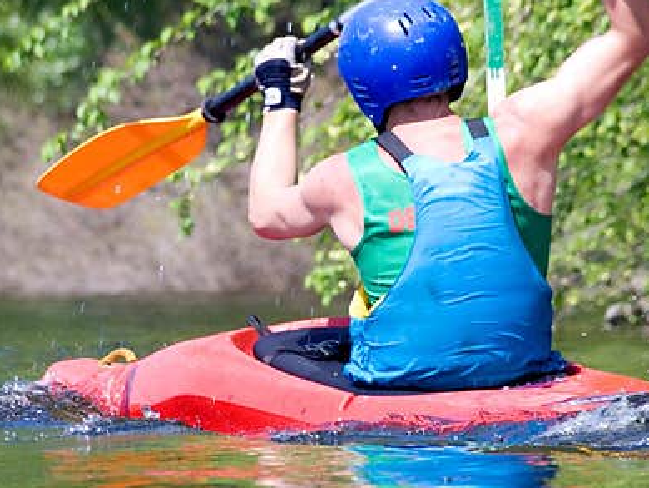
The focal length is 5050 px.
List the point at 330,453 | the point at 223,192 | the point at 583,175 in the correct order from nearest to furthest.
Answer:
the point at 330,453 → the point at 583,175 → the point at 223,192

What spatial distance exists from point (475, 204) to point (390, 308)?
54cm

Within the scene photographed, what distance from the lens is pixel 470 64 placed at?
2176 centimetres

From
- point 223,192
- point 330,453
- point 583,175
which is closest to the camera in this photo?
point 330,453

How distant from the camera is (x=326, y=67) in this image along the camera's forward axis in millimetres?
35902

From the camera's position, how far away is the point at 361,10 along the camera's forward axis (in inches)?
578

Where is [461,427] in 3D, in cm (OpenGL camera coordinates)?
(38, -51, -1397)

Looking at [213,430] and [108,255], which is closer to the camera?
[213,430]

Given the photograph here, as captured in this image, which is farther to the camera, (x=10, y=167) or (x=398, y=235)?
(x=10, y=167)

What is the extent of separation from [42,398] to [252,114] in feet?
21.6

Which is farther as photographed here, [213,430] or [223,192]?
[223,192]

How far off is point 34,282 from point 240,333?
98.0ft

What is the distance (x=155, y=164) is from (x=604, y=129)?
3.09 m

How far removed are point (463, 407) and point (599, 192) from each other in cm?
765

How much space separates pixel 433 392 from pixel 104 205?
398cm

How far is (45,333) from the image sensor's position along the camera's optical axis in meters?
30.1

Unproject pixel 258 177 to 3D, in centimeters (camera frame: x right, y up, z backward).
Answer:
(-19, 20, -1490)

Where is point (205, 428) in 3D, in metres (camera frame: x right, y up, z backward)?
(-0.37, -0.58, -15.74)

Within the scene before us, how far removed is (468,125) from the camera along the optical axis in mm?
14249

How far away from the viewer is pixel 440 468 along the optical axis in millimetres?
12963

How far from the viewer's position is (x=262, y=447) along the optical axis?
1459cm

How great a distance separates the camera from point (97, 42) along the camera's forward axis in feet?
147

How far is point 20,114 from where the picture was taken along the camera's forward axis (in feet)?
154
